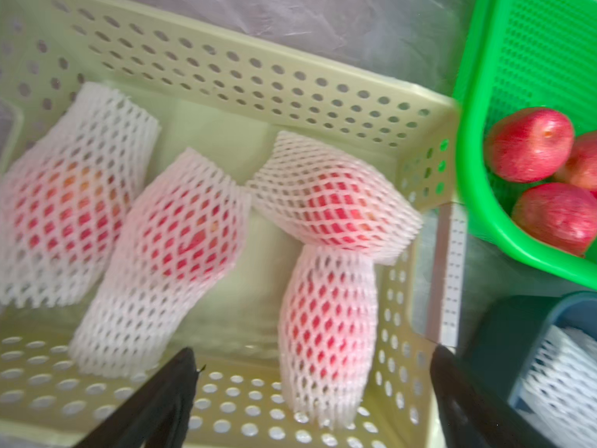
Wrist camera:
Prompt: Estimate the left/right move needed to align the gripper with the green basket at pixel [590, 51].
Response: Should be 31.5cm right.

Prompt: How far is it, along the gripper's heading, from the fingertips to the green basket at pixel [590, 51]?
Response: 28.0cm in the pointing direction.

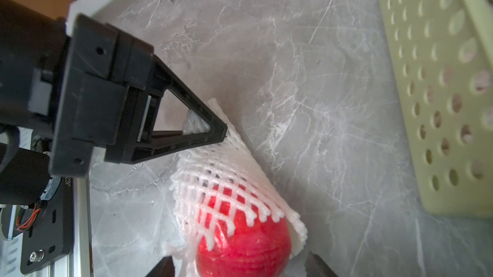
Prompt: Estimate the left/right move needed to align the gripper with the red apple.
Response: Should be 0.2cm right.

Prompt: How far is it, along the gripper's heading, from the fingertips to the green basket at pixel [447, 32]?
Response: 4.1cm in the pointing direction.

